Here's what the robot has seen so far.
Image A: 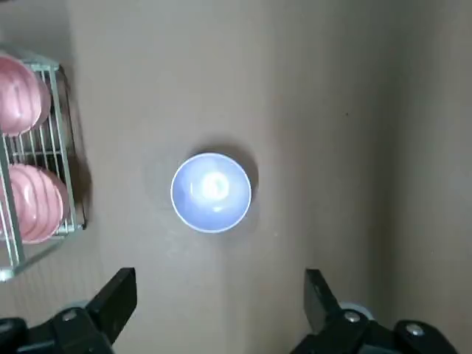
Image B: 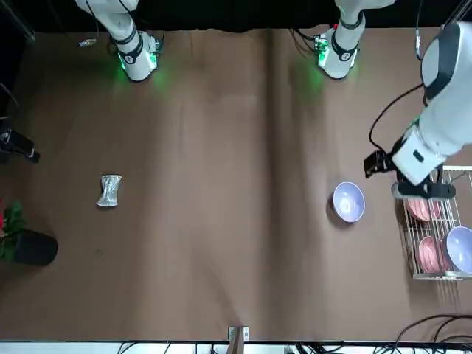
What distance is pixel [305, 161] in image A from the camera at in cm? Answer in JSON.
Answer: {"value_cm": 52.0}
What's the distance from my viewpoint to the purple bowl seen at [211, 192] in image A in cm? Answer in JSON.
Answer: {"value_cm": 52.3}
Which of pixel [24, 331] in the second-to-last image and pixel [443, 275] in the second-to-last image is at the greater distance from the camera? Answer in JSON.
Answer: {"value": "pixel [443, 275] in the second-to-last image"}
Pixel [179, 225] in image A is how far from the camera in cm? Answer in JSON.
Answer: {"value_cm": 54.7}
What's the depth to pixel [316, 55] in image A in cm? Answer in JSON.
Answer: {"value_cm": 48.9}
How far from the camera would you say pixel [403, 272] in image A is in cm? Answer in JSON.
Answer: {"value_cm": 55.2}
